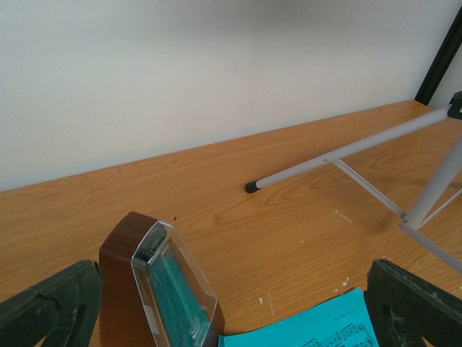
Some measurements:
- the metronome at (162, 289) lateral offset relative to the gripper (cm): left: 4.6
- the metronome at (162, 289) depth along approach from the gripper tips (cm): 6.7
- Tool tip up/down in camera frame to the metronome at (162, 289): down
